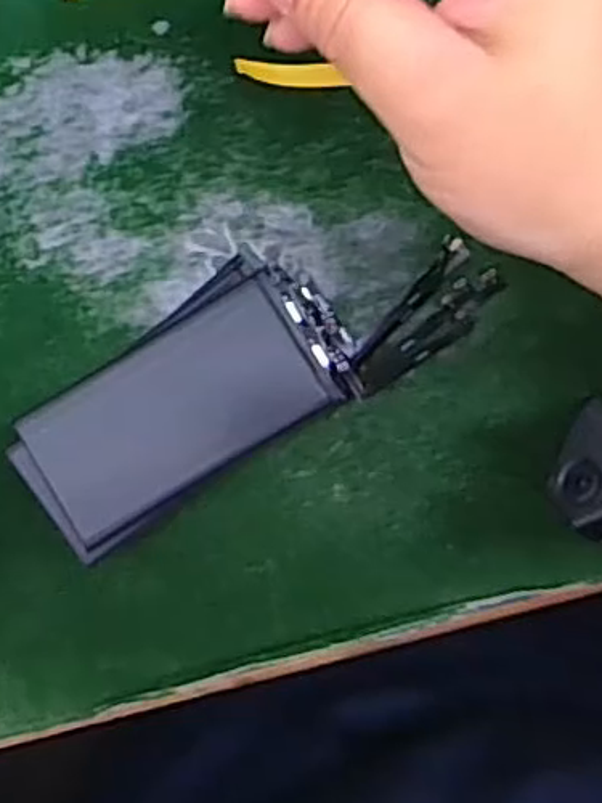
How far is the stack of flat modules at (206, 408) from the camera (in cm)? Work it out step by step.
Opposite edges: (42, 507), (328, 302)
Physical size ≈ 10.7 cm
Size in pixels = √((328 − 42)² + (507 − 302)²) = 352 px
Focal length ≈ 980 px
Distance = focal length × physical size / size in pixels = 980 × 10.7 / 352 = 29.8 cm
